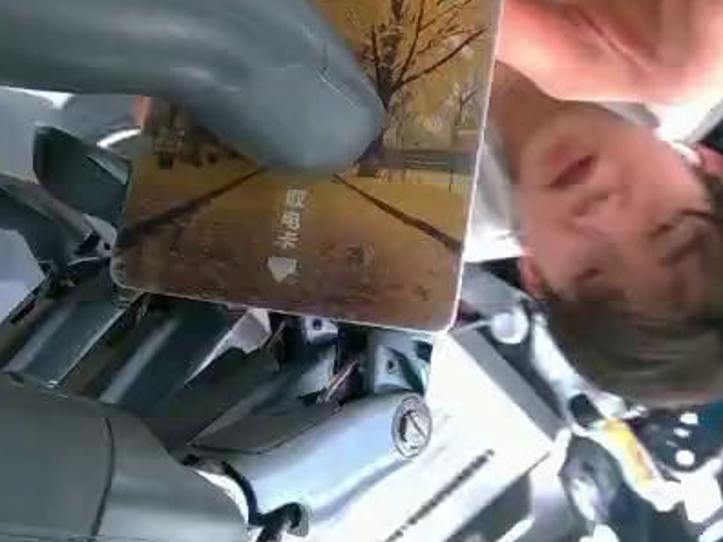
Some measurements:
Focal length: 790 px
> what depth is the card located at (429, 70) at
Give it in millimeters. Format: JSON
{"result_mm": 117}
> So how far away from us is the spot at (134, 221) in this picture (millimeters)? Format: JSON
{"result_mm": 122}
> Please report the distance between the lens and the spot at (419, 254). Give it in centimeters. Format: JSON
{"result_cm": 11.6}
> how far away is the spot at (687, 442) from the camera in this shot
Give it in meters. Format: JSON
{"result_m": 1.919}
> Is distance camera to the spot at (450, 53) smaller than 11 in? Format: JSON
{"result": true}
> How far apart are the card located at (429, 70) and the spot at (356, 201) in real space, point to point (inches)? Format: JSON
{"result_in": 0.9}
